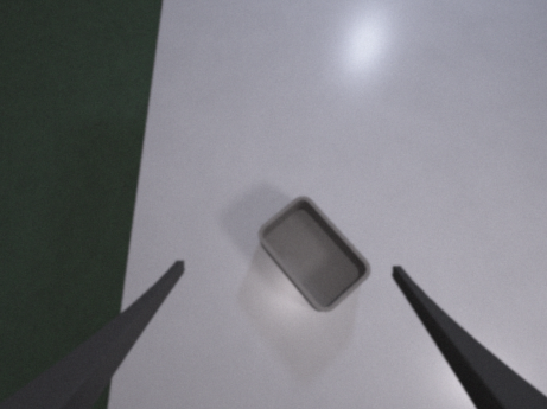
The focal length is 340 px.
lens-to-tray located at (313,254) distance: 46 centimetres
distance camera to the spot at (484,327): 43 centimetres
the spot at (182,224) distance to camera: 48 centimetres
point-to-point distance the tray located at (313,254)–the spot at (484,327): 23 centimetres
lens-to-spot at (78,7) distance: 154 centimetres
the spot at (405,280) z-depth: 13 centimetres
